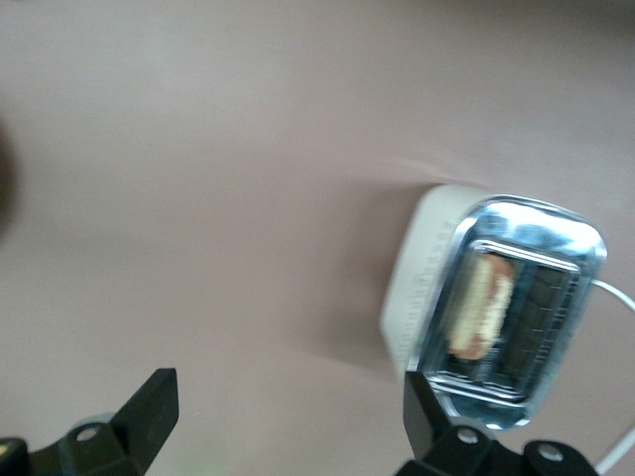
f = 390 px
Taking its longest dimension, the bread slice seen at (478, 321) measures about 11.2 centimeters.
